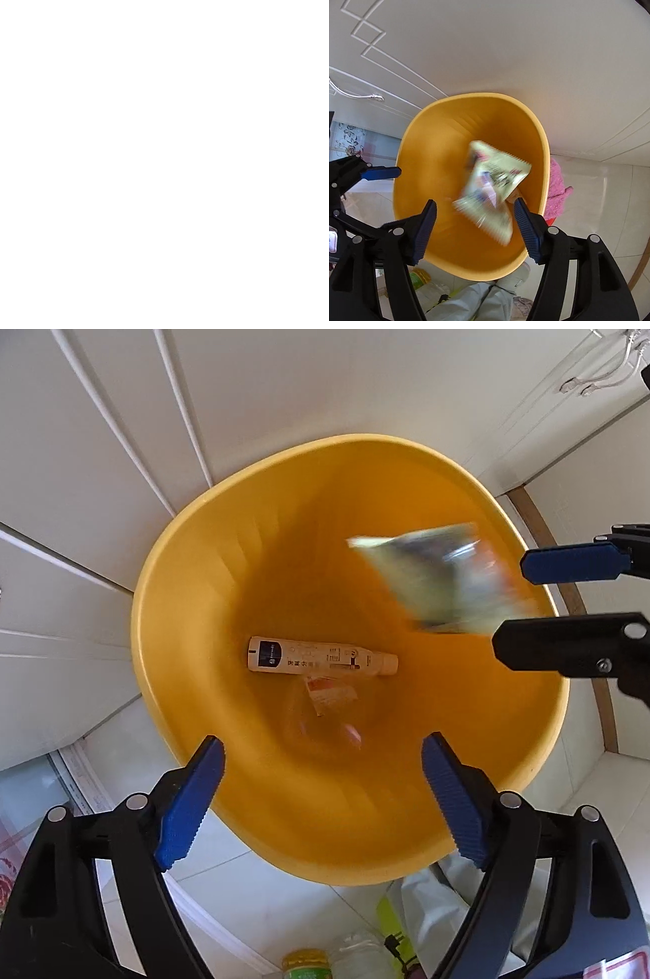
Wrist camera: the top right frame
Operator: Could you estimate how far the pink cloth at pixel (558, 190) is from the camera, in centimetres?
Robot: It's about 34.1 cm away.
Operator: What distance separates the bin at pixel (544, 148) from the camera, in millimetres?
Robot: Around 132 mm.
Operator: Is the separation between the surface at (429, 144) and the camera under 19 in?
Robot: Yep
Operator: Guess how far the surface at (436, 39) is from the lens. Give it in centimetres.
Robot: Roughly 8.6 cm.
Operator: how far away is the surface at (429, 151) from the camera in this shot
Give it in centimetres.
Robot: I'd say 26.2 cm.
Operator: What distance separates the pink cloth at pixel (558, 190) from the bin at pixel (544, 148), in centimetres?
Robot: Best guess: 25.5 cm.
